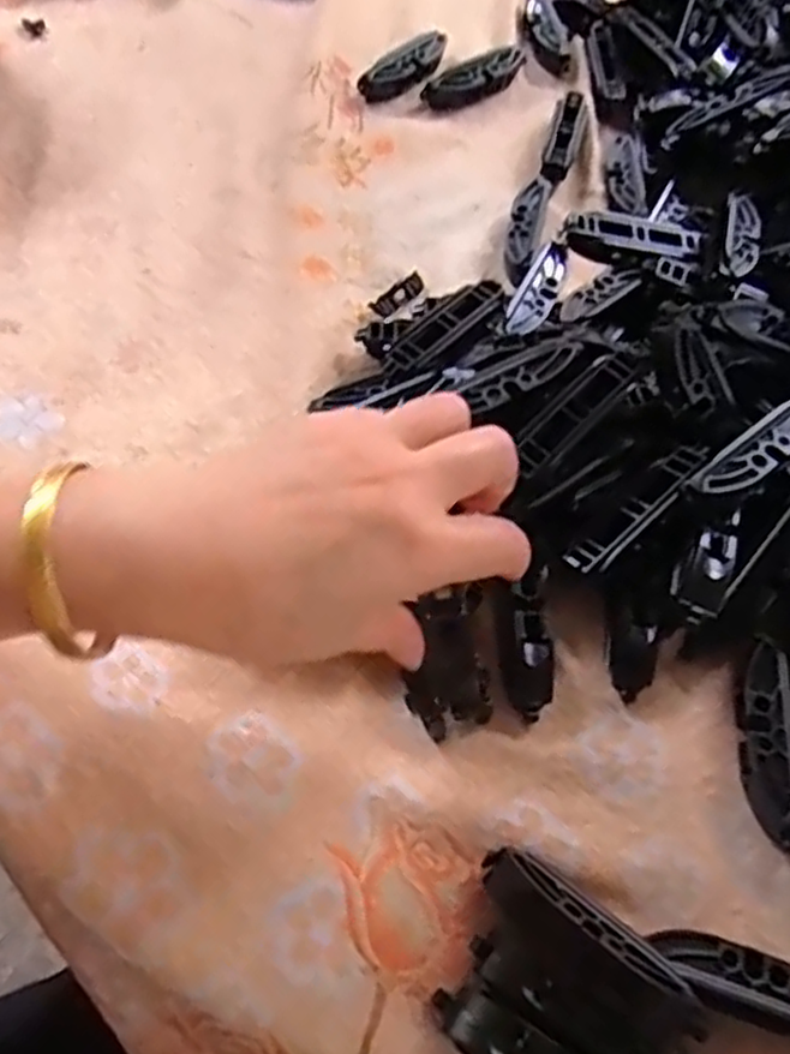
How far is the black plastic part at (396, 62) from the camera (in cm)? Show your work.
Edge pixels: (361, 96), (446, 38)
Real size ≈ 6.6 cm
Size in the image = sqrt((446 - 361)^2 + (96 - 38)^2) = 103 px
Focal length ≈ 800 px
Distance from the camera = focal length * real size / size in the image = 800 * 6.6 / 103 = 51.3 cm
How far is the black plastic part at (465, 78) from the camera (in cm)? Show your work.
Edge pixels: (420, 99), (524, 54)
Real size ≈ 7.3 cm
Size in the image = sqrt((524 - 420)^2 + (99 - 54)^2) = 113 px
Distance from the camera = focal length * real size / size in the image = 800 * 7.3 / 113 = 51.7 cm
